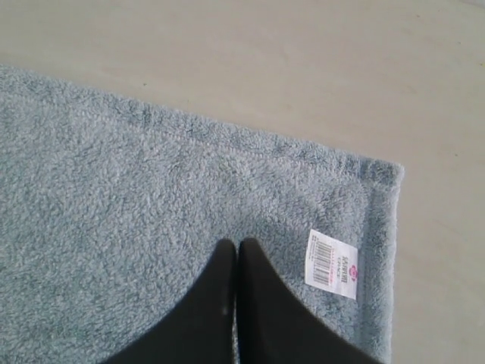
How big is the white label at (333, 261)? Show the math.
Real size ≈ 3.1 cm
Opposite edges: (325, 289), (340, 241)
Size in the image = √((340 − 325)² + (289 − 241)²) = 50 px
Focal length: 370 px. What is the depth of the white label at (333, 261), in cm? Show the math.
Distance from the camera = focal length × real size / size in the image = 370 × 3.1 / 50 = 22.9 cm
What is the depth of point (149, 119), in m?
0.24
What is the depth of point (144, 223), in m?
0.22
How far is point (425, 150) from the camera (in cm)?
27.0
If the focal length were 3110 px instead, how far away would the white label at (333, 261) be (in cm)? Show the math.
Distance from the camera = focal length × real size / size in the image = 3110 × 3.1 / 50 = 192.8 cm
